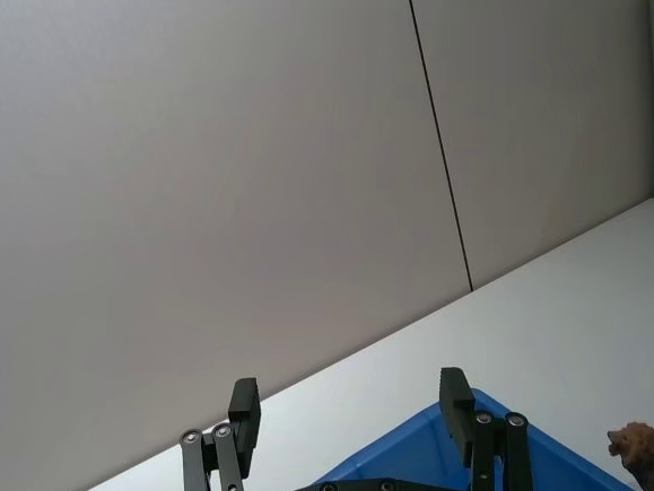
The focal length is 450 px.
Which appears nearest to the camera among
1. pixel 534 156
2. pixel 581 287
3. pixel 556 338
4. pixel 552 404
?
pixel 552 404

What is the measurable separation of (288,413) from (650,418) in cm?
36.5

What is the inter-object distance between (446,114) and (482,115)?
64 millimetres

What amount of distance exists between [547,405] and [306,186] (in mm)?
354

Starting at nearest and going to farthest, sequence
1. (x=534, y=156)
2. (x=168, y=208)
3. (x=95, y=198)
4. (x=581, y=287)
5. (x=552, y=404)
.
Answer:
(x=552, y=404), (x=95, y=198), (x=168, y=208), (x=581, y=287), (x=534, y=156)

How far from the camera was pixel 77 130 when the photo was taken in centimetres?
44.6

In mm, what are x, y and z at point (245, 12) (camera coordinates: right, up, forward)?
(-91, 260, 489)

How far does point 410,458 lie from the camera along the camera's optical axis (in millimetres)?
363

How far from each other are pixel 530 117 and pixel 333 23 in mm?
342

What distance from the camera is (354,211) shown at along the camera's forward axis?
1.931 ft

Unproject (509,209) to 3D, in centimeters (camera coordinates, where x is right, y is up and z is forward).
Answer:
(28.5, 5.7, 69.3)

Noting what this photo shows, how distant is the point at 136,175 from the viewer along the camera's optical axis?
1.560 feet

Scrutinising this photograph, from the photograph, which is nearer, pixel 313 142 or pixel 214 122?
pixel 214 122

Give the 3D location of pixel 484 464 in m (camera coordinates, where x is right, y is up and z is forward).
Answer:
(0.049, -0.069, 0.141)

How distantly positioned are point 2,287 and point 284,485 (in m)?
0.345

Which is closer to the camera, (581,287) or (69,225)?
(69,225)

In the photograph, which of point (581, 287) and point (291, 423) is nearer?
point (291, 423)

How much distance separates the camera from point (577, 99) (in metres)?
0.702

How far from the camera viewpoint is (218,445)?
14.8cm

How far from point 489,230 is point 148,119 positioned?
505 millimetres

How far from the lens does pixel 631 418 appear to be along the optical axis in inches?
15.56

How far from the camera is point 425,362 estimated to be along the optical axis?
55.6cm

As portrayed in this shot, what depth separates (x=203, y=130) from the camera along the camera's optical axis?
495 mm
